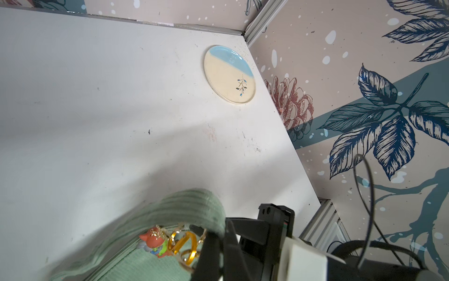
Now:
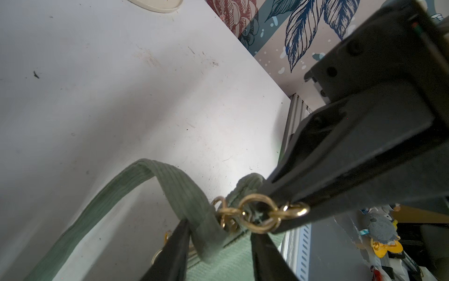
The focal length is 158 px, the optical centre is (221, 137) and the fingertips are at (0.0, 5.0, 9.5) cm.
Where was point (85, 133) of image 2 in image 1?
[154, 174]
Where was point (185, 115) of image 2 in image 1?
[219, 185]
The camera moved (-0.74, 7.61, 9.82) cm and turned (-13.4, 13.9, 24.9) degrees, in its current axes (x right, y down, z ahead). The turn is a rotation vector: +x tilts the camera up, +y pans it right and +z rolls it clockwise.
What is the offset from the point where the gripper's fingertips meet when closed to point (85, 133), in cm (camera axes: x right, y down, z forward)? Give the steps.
Same point in image 1: (154, 174)
Lens distortion: small, but non-square pixels can throw off triangulation
Depth ≈ 20.9 cm
Right of the camera = (x - centre x) × depth / focal length = (85 - 221) × 20.9 / 158 = -18.0 cm
Down from the camera = (y - centre y) × depth / focal length = (133 - 137) × 20.9 / 158 = -0.5 cm
Offset = (right, down, depth) - fingertips = (-18.0, -0.5, 20.9) - (0.0, 5.0, 9.5) = (-18.0, -5.5, 11.4) cm
Would closing now pinch that exact spot? no
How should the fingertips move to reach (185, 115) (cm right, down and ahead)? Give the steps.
Same point in image 1: (219, 185)
Lens distortion: small, but non-square pixels can throw off triangulation
Depth ≈ 30.8 cm
Right of the camera ≈ -7.0 cm
Down from the camera ≈ -4.0 cm
Offset = (right, down, depth) - fingertips = (-7.0, -4.0, 30.8) - (0.0, 5.0, 9.5) = (-7.0, -9.0, 21.3) cm
Would closing now pinch that exact spot? no
